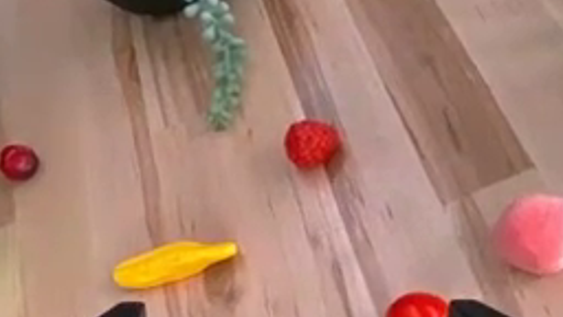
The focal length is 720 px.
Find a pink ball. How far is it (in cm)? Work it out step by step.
Location: (535, 230)
Edges: (534, 197), (534, 274)
Apparent size = 274 - 197 = 77 px
Real size: about 3.0 cm
Depth = focal length * real size / apparent size = 720 * 3.0 / 77 = 28.1 cm
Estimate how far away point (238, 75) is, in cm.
40.5
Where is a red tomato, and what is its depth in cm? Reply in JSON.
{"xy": [416, 315], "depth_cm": 28.2}
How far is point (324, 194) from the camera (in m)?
0.348
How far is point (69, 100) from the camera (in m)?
0.458
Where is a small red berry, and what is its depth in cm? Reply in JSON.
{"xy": [315, 139], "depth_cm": 34.7}
